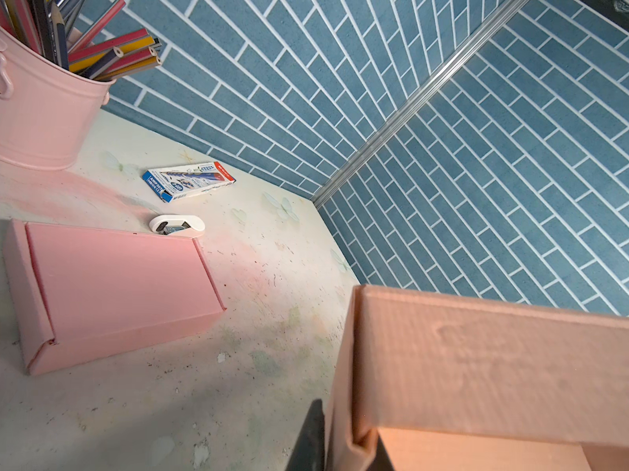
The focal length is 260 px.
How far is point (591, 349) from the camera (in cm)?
7.0
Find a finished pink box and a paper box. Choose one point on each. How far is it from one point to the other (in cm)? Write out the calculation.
Finished pink box: pixel (111, 291), depth ~ 23.0 cm
Paper box: pixel (478, 385), depth ~ 6.0 cm
Gap in the image plane ~ 22.7 cm
Depth gap = 23.0 - 6.0 = 17.0 cm
Straight-line distance = sqrt(gap in the image plane**2 + depth gap**2) = sqrt(22.7**2 + 17.0**2) = 28.4 cm
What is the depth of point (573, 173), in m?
0.640
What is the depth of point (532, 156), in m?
0.683
